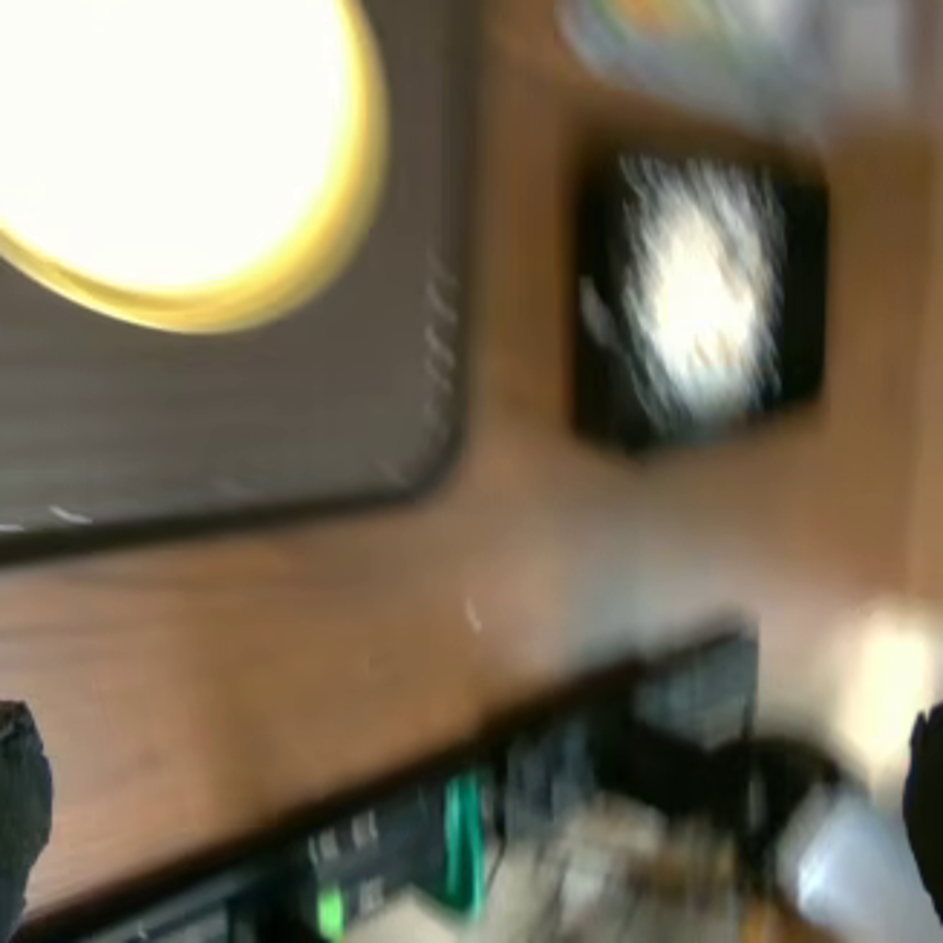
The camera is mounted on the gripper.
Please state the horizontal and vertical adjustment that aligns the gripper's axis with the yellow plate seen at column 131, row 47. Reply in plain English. Move 132 mm to the left and 45 mm up.
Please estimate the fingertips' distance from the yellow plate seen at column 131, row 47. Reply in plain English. roughly 352 mm
